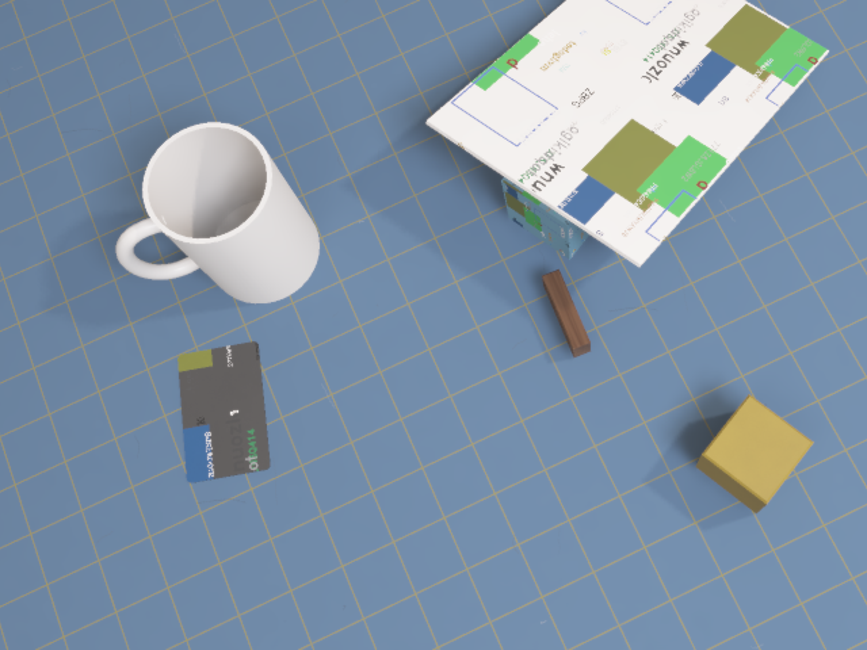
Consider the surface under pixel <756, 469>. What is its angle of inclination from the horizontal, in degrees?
0
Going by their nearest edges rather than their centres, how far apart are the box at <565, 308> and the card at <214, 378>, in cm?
19.1
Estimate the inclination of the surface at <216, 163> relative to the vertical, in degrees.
0
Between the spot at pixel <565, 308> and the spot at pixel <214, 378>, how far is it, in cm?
23.4
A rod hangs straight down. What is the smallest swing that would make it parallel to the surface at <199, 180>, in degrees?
0
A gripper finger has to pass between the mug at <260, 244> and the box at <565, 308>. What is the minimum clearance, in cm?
15.3
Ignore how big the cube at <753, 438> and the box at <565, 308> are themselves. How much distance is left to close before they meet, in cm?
9.7
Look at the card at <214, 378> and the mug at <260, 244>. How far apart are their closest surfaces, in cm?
2.6
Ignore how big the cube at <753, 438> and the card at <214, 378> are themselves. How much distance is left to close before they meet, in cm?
26.8
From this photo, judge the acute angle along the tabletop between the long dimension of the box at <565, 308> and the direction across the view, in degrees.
70
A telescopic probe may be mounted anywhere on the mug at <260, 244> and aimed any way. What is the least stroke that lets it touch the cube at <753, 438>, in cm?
28.2
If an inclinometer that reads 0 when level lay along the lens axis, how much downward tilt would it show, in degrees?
71
